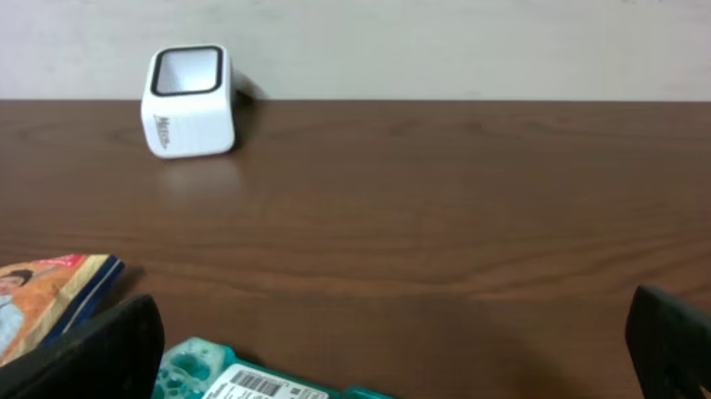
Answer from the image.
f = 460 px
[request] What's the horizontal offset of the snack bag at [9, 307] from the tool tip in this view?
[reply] Left by 203 mm.
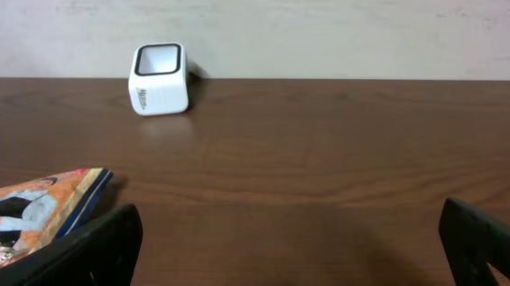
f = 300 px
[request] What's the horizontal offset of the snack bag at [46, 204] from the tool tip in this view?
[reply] Left by 204 mm.
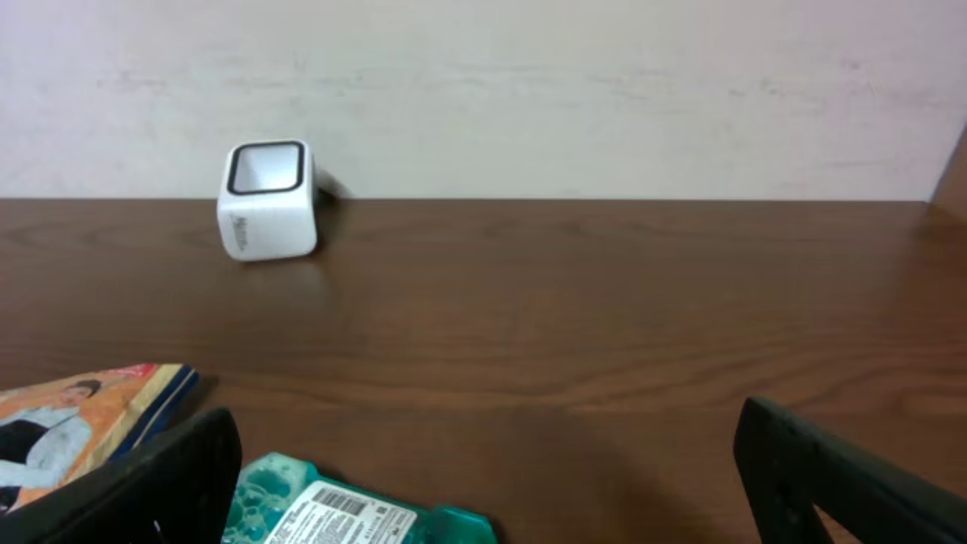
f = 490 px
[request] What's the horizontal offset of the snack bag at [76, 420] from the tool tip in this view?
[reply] Left by 203 mm.
